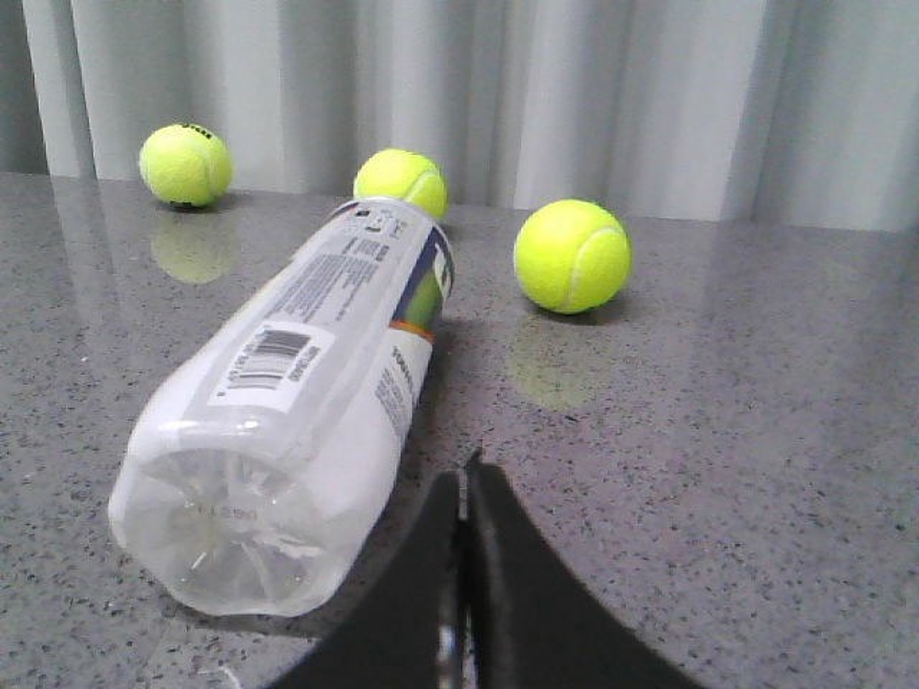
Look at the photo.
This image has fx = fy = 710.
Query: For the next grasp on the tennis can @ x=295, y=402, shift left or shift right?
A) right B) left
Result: B
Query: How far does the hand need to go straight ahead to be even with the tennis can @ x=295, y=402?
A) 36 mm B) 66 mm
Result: B
